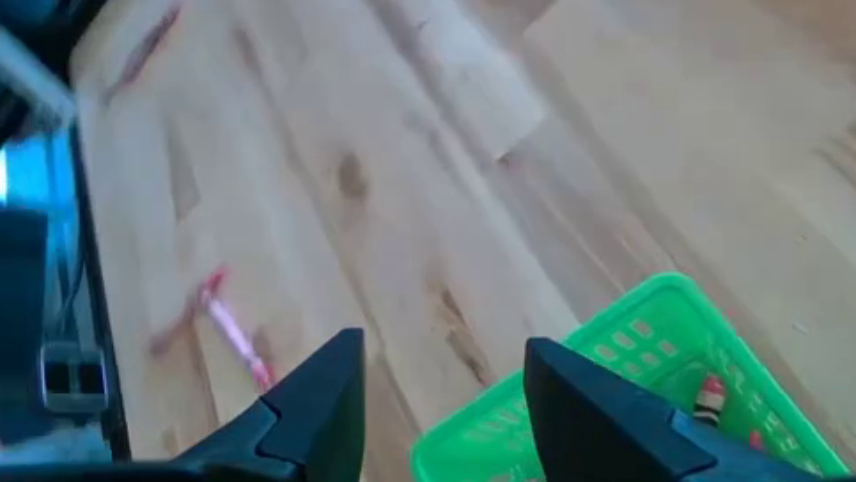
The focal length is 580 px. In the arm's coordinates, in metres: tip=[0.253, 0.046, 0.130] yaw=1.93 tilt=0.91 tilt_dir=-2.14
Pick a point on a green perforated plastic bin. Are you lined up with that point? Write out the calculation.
Green perforated plastic bin: at (661, 337)
Where the gripper would land if it went straight down: (663, 407)
Error right in the image ≈ 0.010 m
Error up in the image ≈ 0.021 m
Image right, in the arm's axes = (cos(yaw), sin(yaw)) = (cos(1.93), sin(1.93)) = (-0.352, 0.936)
Image up, in the arm's axes = (-sin(yaw), cos(yaw)) = (-0.936, -0.352)
Move = error right × image right + error up × image up = 0.010 × (-0.352, 0.936) + 0.021 × (-0.936, -0.352) = (-0.023, 0.002) m
New position = tip + move = (0.253, 0.046) + (-0.023, 0.002) = (0.230, 0.048) m
Length of the move = √((-0.023)² + 0.002²) = 0.023 m
Lined up (within 0.02 m)? 0.023 ≥ 0.02, so no
